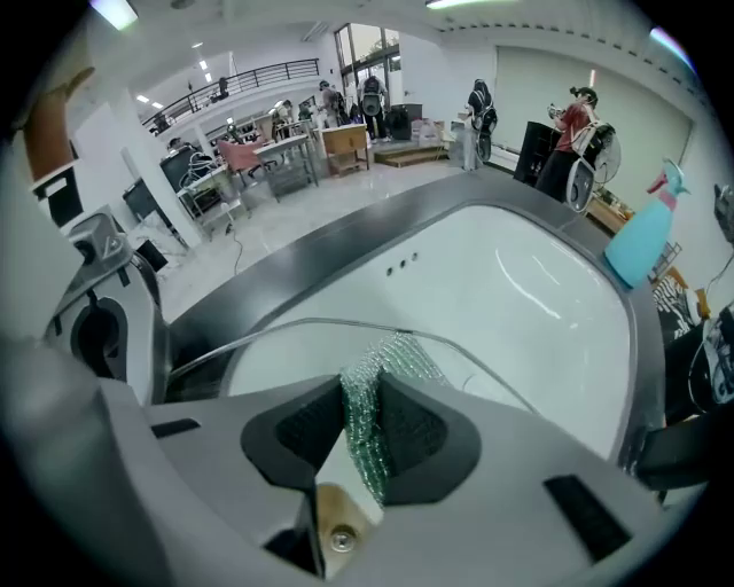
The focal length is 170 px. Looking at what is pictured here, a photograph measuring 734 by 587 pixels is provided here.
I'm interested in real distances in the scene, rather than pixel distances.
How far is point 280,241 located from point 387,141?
336.8 cm

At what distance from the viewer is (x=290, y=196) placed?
2231 mm

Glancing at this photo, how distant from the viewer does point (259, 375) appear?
122mm

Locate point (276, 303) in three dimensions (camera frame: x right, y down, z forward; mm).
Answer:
(-83, 12, 144)

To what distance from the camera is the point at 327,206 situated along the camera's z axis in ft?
6.348

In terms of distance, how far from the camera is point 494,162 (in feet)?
8.717

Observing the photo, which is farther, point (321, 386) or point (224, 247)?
point (224, 247)

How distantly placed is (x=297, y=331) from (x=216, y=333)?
0.083m

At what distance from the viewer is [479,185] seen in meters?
0.268

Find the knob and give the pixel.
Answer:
[341,535]

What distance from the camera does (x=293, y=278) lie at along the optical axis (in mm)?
160

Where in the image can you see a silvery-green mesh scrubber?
(369, 428)

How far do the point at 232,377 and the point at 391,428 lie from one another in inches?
4.95

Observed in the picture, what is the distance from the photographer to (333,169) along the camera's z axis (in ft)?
8.207

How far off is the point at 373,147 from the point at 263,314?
394.7 cm

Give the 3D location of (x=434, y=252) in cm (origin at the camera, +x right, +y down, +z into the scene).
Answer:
(8.9, -5.1, 22.7)

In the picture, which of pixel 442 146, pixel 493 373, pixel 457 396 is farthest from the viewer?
pixel 442 146

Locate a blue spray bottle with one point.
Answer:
[642,244]

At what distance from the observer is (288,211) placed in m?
1.966

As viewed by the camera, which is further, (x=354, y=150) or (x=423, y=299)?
(x=354, y=150)
